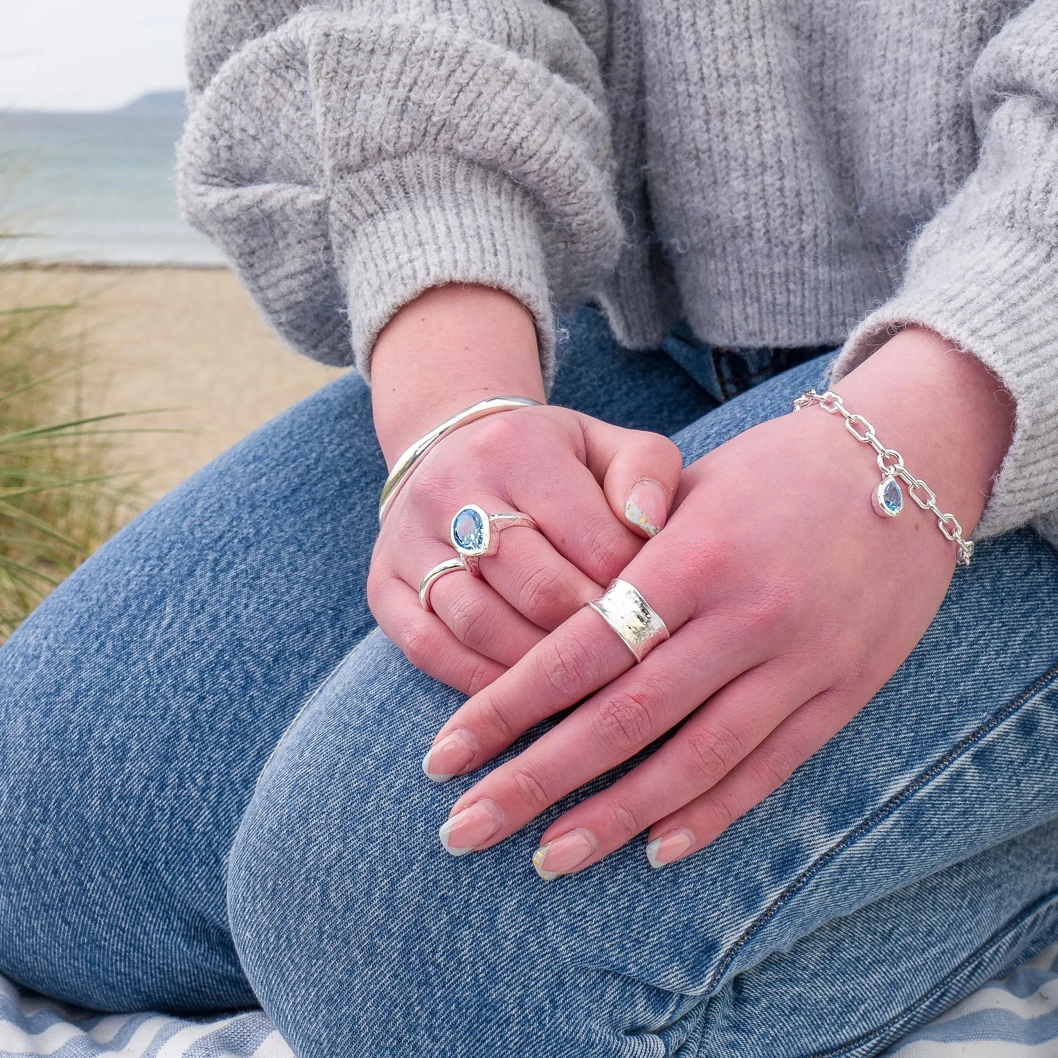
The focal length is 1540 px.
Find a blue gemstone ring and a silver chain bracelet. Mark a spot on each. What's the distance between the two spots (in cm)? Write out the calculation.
Blue gemstone ring: pixel (482, 532), depth ≈ 43.0 cm
Silver chain bracelet: pixel (891, 472), depth ≈ 42.6 cm
Difference across the image ≈ 11.4 cm
Depth difference = 43.0 - 42.6 = 0.4 cm
Distance = √(difference across the image² + depth difference²) = √(11.4² + 0.4²) = 11.4 cm
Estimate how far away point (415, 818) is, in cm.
43.2
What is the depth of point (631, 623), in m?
0.410
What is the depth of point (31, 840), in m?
0.532
